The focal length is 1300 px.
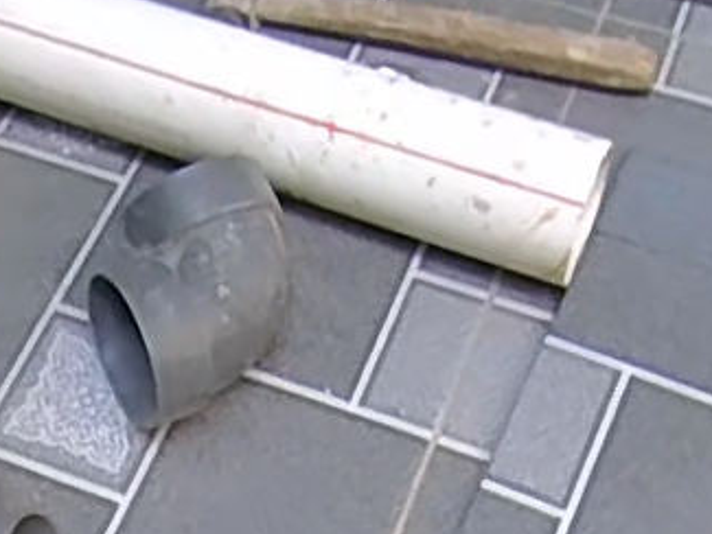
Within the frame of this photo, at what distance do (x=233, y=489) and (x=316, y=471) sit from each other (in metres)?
0.05

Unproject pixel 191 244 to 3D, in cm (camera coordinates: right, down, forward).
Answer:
(-9.2, -1.3, 72.5)

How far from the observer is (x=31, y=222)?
2.726 feet

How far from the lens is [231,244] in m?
0.72

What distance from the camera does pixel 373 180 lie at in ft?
2.49

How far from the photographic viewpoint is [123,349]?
75.1cm

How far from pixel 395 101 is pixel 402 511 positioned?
0.24m

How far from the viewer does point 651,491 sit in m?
0.71

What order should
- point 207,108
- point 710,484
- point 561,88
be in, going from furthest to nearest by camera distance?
point 561,88
point 207,108
point 710,484

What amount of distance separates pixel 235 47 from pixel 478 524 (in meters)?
0.32

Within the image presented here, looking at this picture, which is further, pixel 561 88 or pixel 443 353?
pixel 561 88

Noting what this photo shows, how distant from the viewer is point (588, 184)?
731mm

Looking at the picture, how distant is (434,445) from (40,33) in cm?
35.3

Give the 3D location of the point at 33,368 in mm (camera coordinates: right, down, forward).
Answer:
(-192, 61, 769)

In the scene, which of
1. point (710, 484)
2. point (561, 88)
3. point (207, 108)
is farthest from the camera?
point (561, 88)

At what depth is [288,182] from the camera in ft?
2.58

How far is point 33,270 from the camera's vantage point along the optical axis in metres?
0.81

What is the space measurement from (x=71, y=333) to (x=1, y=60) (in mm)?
183

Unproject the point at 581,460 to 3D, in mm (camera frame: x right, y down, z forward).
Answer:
(126, 108, 727)

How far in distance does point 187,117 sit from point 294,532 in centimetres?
26.0

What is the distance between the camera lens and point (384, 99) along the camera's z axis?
76.8 cm

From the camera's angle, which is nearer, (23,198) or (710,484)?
(710,484)

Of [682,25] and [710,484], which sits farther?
[682,25]
